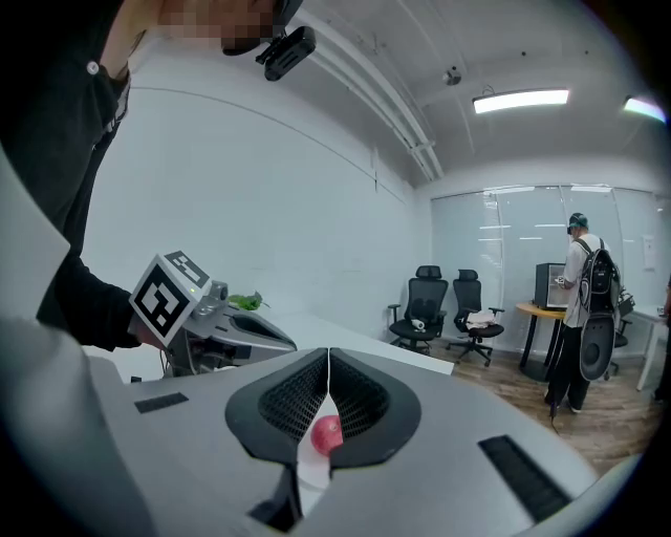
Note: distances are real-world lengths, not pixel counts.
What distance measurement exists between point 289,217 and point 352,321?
1.07m

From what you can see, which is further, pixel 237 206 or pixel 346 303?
pixel 346 303

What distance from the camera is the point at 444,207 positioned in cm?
224.3

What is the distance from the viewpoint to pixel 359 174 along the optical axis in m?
1.50

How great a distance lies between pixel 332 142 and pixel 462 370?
2.77 m

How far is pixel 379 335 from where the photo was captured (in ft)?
5.93

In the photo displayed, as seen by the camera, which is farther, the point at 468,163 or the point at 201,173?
the point at 468,163

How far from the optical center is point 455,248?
7.032ft

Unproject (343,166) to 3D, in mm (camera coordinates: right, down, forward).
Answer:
(73, -966, 1343)

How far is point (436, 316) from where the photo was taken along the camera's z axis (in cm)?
172.1

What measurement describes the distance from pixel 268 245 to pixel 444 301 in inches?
101.77

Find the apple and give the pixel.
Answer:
(328, 433)

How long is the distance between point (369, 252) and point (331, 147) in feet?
3.55

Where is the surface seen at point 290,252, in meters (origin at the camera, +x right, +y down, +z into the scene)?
(-0.299, -0.110, 1.035)

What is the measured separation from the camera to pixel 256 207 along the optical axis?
868mm

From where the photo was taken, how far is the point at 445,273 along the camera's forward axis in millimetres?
2260

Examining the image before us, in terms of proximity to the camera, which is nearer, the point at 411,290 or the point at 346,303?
the point at 346,303

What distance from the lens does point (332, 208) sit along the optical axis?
1.27 metres
